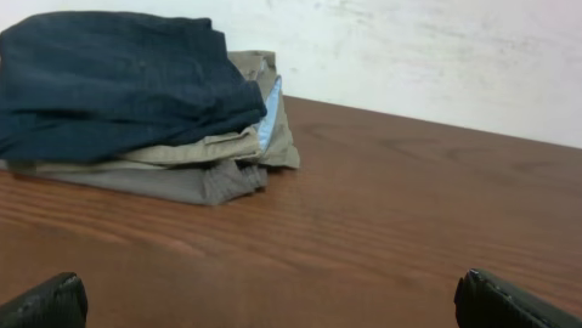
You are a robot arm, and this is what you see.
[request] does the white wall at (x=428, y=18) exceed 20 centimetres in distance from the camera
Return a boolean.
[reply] true
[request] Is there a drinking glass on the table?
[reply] No, there is not.
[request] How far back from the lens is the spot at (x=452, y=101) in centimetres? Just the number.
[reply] 62.0
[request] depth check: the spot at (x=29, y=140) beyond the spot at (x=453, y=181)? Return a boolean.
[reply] false
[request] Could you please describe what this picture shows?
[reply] A stack of folded fabric items, with a dark navy one on top of beige and grey ones, rests on a brown wooden surface in front of a white background, and the dark tips of a gripper are visible at the lower corners.
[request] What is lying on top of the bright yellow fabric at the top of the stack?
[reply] The fabric at the top of the stack is dark navy rather than bright yellow, and nothing is lying on it.
